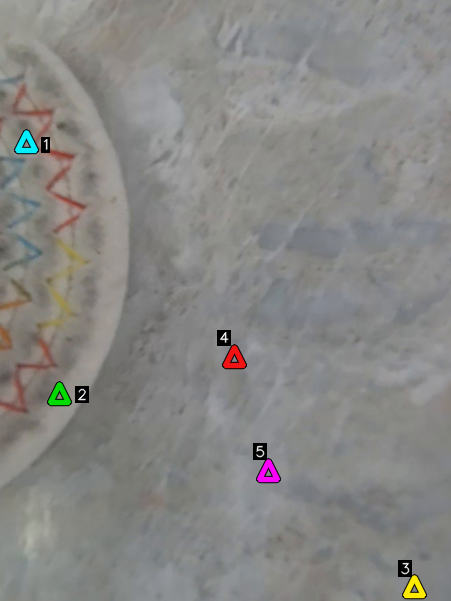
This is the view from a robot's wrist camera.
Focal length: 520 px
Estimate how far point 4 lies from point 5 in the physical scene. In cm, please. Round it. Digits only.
2
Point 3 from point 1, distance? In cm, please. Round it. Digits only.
10
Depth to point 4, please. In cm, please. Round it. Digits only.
9
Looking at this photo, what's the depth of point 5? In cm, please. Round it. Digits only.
9
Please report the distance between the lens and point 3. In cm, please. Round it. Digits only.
9
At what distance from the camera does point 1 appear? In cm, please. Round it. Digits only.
10
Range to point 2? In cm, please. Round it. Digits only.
9
